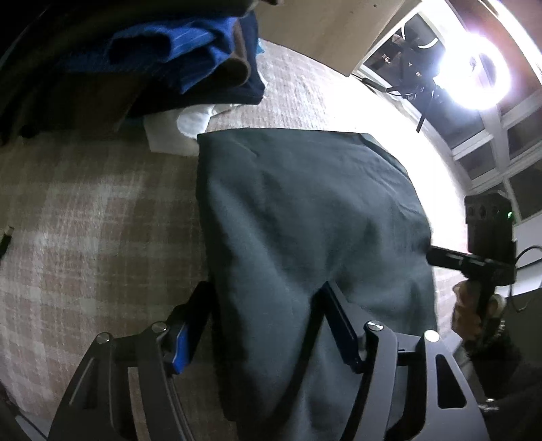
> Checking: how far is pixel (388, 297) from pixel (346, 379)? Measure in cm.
7.3 centimeters.
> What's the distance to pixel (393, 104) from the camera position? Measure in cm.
47.0 centimeters.
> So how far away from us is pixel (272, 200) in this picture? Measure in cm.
12.8 centimeters.
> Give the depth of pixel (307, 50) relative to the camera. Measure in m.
0.317 meters.
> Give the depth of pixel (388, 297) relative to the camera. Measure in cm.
14.0 centimeters.
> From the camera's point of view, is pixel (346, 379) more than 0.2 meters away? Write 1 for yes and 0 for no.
0
